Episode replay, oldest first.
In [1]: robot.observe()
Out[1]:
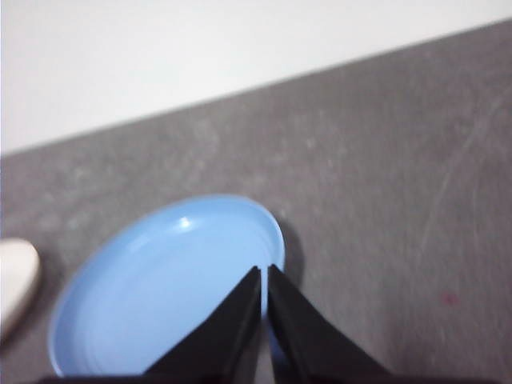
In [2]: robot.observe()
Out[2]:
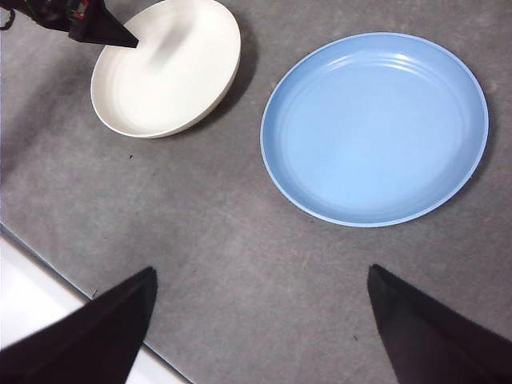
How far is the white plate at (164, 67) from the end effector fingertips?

40.0cm.

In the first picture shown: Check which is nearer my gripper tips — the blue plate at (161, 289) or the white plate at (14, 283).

The blue plate.

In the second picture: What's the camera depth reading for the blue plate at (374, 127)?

35.0cm.

